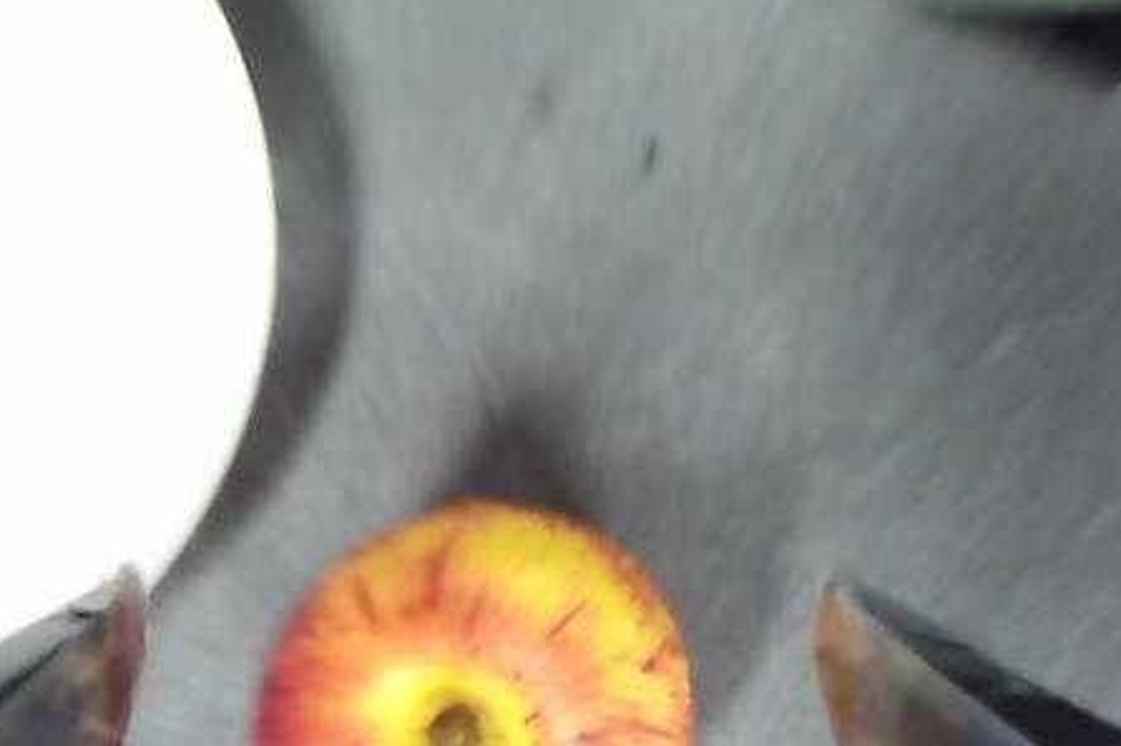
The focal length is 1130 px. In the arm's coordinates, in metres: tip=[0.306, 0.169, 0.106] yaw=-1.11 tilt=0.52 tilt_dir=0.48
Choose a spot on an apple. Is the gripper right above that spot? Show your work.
Apple: at (473, 729)
Where the gripper would land: (484, 598)
Gap right in the picture ≈ -0.001 m
Gap up in the picture ≈ -0.018 m
Picture right, in the arm's axes = (cos(yaw), sin(yaw)) = (cos(-1.11), sin(-1.11)) = (0.445, -0.896)
Picture up, in the arm's axes = (-sin(yaw), cos(yaw)) = (0.896, 0.445)
Move = gap right × picture right + gap up × picture up = -0.001 × (0.445, -0.896) + (-0.018) × (0.896, 0.445) = (-0.017, -0.007) m
Goal = tip + move = (0.306, 0.169) + (-0.017, -0.007) = (0.289, 0.162) m
Length of the move = √((-0.017)² + (-0.007)²) = 0.018 m
Lined up (within 0.02 m)? 0.018 < 0.02, so yes
